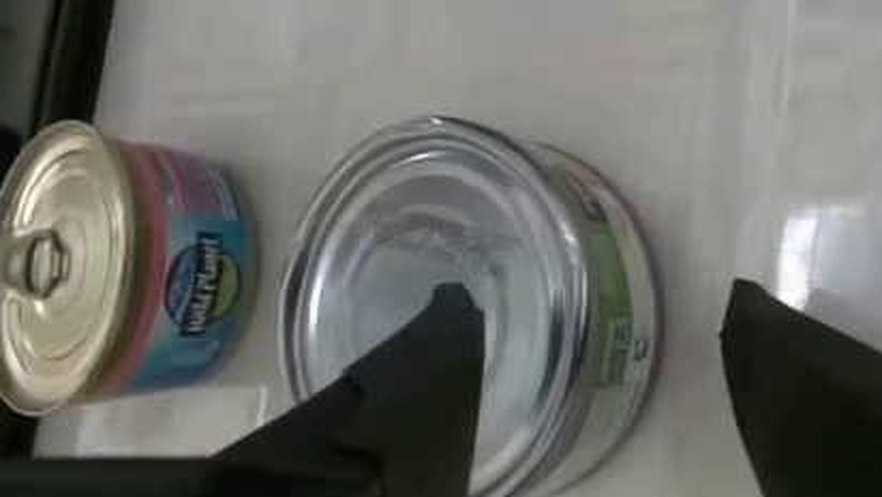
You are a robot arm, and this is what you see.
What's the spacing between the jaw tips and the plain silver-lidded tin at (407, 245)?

44 millimeters

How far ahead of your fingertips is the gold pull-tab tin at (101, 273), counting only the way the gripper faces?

74 millimeters

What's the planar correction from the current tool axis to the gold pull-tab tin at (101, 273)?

left by 130 millimeters / down by 28 millimeters

